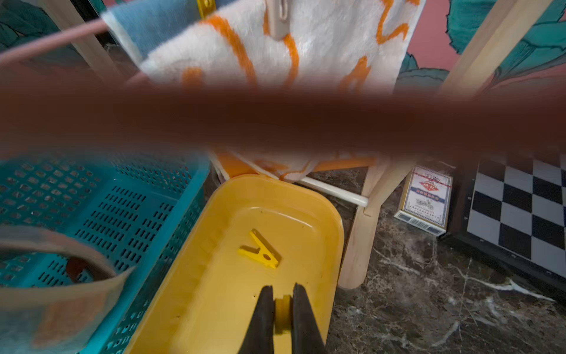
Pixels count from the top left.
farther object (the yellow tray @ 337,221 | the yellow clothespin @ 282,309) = The yellow tray
